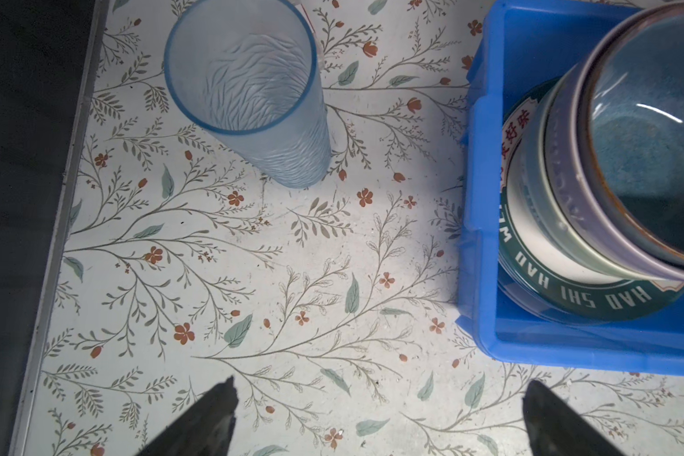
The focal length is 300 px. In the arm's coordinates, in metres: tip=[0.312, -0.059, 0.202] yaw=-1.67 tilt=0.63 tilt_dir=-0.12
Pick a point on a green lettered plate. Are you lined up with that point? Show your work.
Green lettered plate: at (593, 293)
Going straight down, the gripper lands at: (369, 322)
Gap right in the picture ≈ 0.187 m
Gap up in the picture ≈ 0.026 m
Picture right, in the arm's axes = (cos(yaw), sin(yaw)) = (cos(-1.67), sin(-1.67)) = (-0.099, -0.995)
Picture up, in the arm's axes = (-sin(yaw), cos(yaw)) = (0.995, -0.099)
Move = gap right × picture right + gap up × picture up = 0.187 × (-0.099, -0.995) + 0.026 × (0.995, -0.099) = (0.007, -0.189) m
Target = tip + move = (0.312, -0.059) + (0.007, -0.189) = (0.319, -0.248) m
Length of the move = √(0.007² + (-0.189)²) = 0.189 m
Lined up (within 0.02 m)? 0.189 ≥ 0.02, so no
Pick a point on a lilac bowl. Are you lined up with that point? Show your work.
Lilac bowl: at (586, 203)
Going straight down, the gripper lands at: (369, 322)
Gap right in the picture ≈ 0.119 m
Gap up in the picture ≈ 0.075 m
Picture right, in the arm's axes = (cos(yaw), sin(yaw)) = (cos(-1.67), sin(-1.67)) = (-0.099, -0.995)
Picture up, in the arm's axes = (-sin(yaw), cos(yaw)) = (0.995, -0.099)
Move = gap right × picture right + gap up × picture up = 0.119 × (-0.099, -0.995) + 0.075 × (0.995, -0.099) = (0.063, -0.126) m
Target = tip + move = (0.312, -0.059) + (0.063, -0.126) = (0.375, -0.185) m
Length of the move = √(0.063² + (-0.126)²) = 0.141 m
Lined up (within 0.02 m)? 0.141 ≥ 0.02, so no
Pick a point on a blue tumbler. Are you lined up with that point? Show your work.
Blue tumbler: at (250, 84)
Going straight down, the gripper lands at: (369, 322)
Gap right in the picture ≈ -0.093 m
Gap up in the picture ≈ 0.177 m
Picture right, in the arm's axes = (cos(yaw), sin(yaw)) = (cos(-1.67), sin(-1.67)) = (-0.099, -0.995)
Picture up, in the arm's axes = (-sin(yaw), cos(yaw)) = (0.995, -0.099)
Move = gap right × picture right + gap up × picture up = -0.093 × (-0.099, -0.995) + 0.177 × (0.995, -0.099) = (0.185, 0.075) m
Target = tip + move = (0.312, -0.059) + (0.185, 0.075) = (0.497, 0.016) m
Length of the move = √(0.185² + 0.075²) = 0.200 m
Lined up (within 0.02 m)? 0.200 ≥ 0.02, so no
